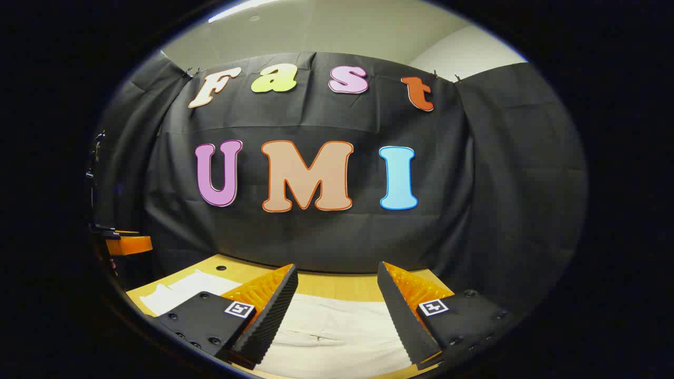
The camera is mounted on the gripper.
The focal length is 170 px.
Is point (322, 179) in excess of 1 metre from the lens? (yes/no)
No.
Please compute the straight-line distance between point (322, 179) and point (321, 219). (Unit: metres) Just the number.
0.182
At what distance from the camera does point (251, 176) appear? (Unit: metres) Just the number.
0.623
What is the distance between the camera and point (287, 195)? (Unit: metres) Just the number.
0.649
